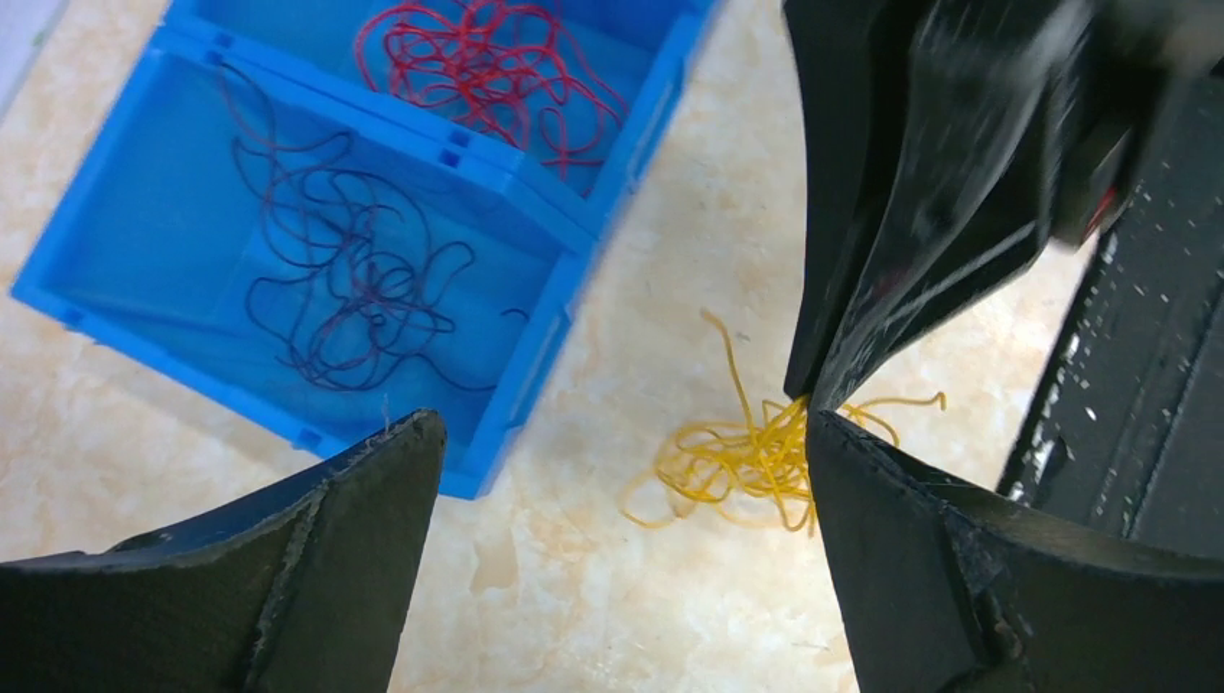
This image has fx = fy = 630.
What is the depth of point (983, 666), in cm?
7.4
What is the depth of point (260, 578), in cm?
7.5
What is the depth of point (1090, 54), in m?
0.111
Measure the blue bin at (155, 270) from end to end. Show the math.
Real size ≈ 25.3 cm
Edges: (91, 148), (544, 382)
Size in pixels = sqrt((544 - 91)^2 + (382 - 148)^2) = 510 px
